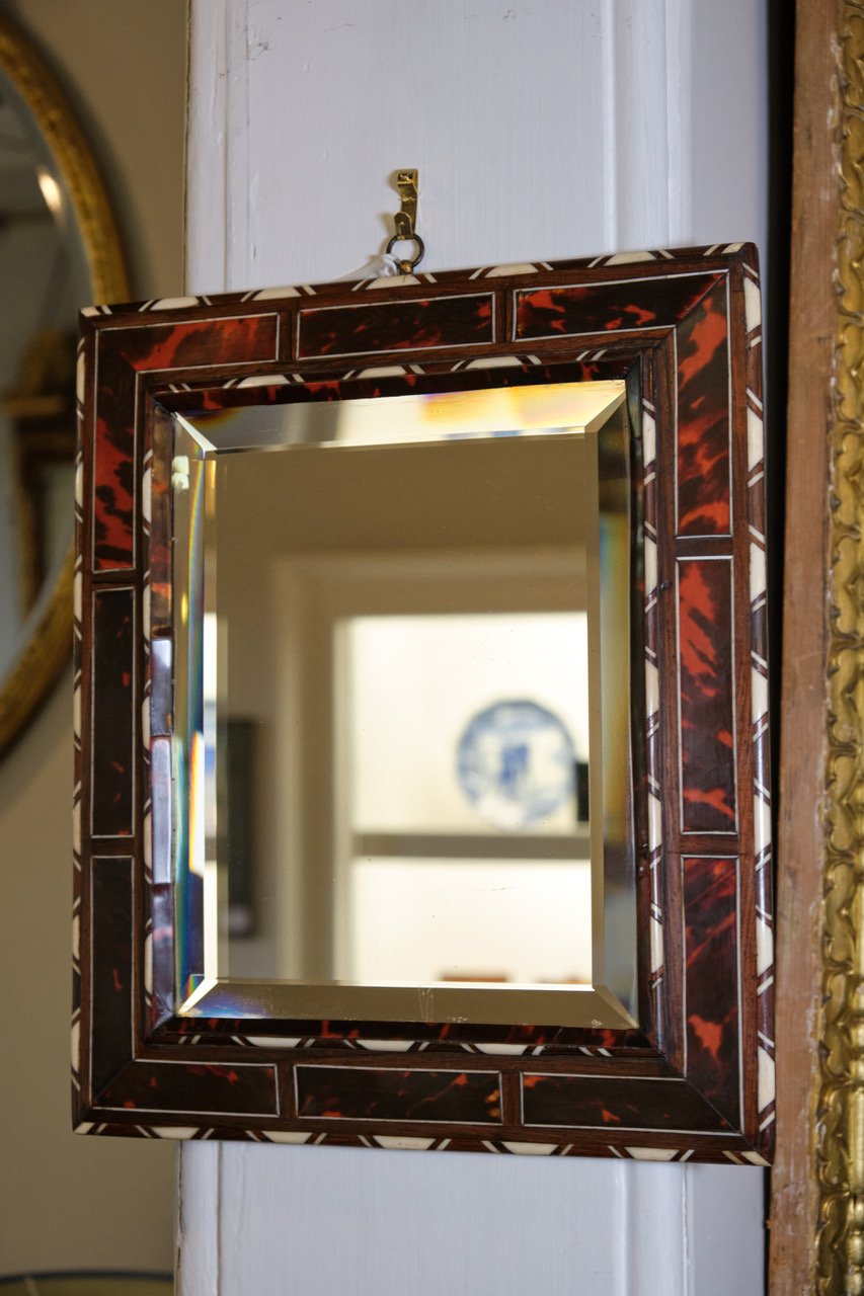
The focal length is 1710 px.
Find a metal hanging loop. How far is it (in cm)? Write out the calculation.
Position in the image: (406, 219)
Edge pixels: (406, 167), (407, 273)
Size in pixels = √((407 − 406)² + (273 − 167)²) = 106 px
Actual size ≈ 4.9 cm
Distance = focal length × actual size / size in pixels = 1710 × 4.9 / 106 = 79.0 cm
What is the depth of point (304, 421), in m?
0.77
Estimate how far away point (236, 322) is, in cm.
77.8
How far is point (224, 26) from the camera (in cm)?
81.9
